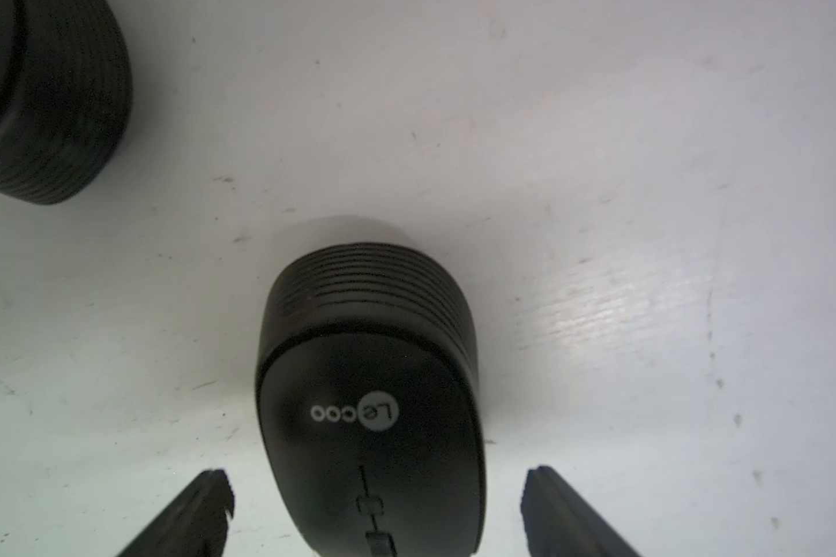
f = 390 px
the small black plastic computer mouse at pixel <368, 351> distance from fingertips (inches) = 1.4
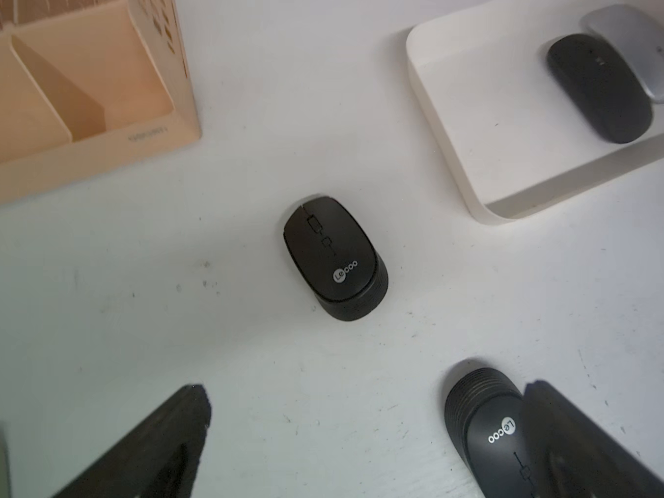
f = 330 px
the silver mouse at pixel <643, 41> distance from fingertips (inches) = 16.0
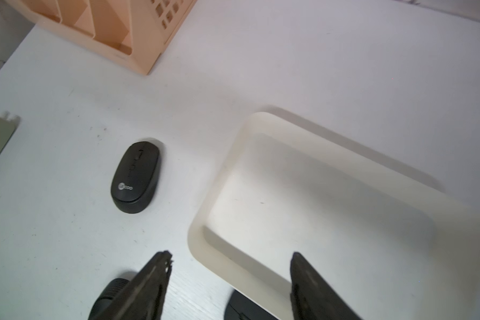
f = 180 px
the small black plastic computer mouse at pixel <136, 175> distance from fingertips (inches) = 7.7
